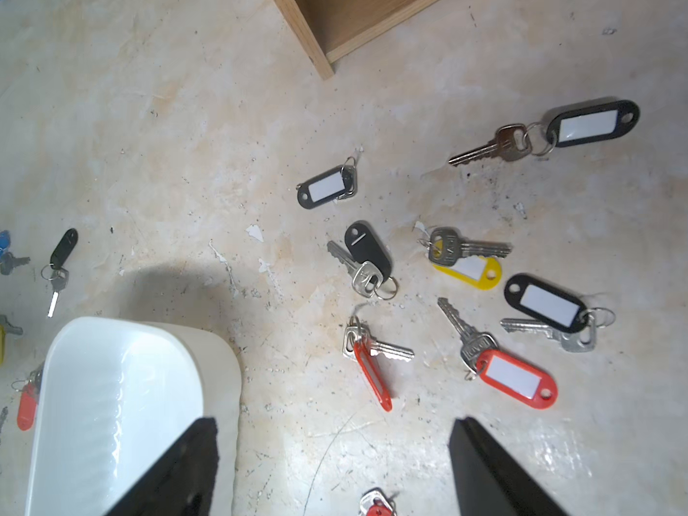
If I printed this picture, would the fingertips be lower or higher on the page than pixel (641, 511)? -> higher
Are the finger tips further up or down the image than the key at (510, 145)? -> down
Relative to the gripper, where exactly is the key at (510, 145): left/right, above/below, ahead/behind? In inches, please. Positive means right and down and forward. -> [+5.0, -1.8, +6.8]
